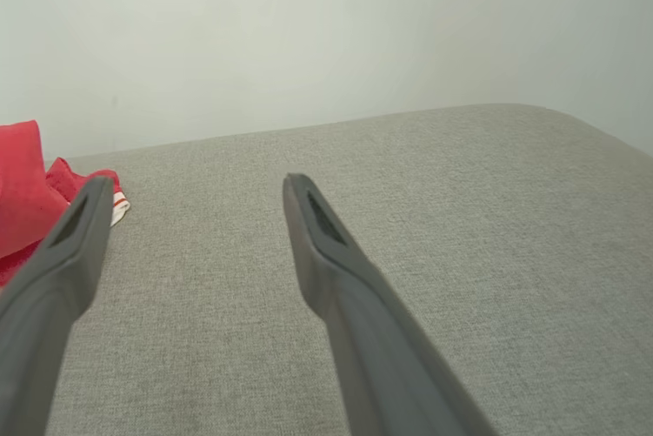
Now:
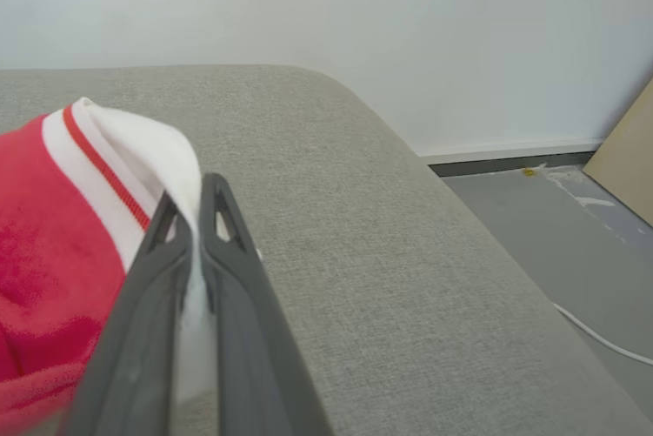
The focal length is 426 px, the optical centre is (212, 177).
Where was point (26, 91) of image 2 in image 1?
[284, 145]
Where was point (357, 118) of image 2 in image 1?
[602, 140]
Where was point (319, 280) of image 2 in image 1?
[639, 275]
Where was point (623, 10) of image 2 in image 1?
out of view
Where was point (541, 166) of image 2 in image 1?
out of view
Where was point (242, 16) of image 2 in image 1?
[431, 67]
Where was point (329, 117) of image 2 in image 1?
[572, 141]
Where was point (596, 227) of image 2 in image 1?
out of view
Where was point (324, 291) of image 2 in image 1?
[650, 284]
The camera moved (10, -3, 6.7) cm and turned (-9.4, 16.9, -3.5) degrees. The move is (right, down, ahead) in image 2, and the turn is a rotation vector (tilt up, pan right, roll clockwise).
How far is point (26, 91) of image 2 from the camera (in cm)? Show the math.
In image 1: (284, 145)
Lens distortion: small
Without the rotation = (284, 145) rotated by (9.4, -16.9, 3.5) degrees = (161, 74)
Parallax in x = 161 - 26 = 135 px
Pixels from centre = 161 - 212 = -51 px
Depth = (focal length * move right - pixels from centre * move ahead) / parallax = (426 * 10 - (-51) * 6.7) / 135 = (4260 - (-341.7)) / 135 = 4601.7 / 135 = 34.1 cm
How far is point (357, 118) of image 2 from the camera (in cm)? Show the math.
In image 1: (602, 140)
Lens distortion: too large to triangulate
Depth ≈ 37.3 cm
